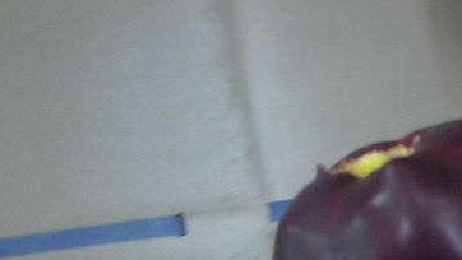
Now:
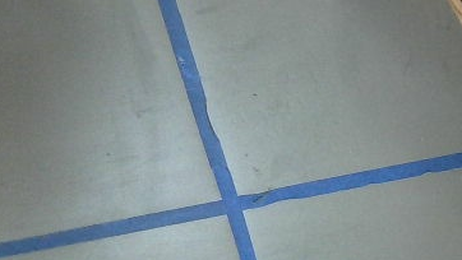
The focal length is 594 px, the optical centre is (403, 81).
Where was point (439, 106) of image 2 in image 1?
out of view
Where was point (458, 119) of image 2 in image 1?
out of view
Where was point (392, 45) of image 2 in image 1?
out of view
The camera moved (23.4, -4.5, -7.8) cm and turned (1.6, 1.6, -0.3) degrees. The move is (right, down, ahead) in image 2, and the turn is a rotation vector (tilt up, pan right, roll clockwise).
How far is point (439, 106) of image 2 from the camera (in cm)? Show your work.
Same point in image 1: out of view, so can't triangulate
Depth by eye: about 35.0 cm
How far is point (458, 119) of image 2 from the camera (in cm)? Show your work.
Same point in image 1: out of view, so can't triangulate
Depth by eye: about 35.3 cm
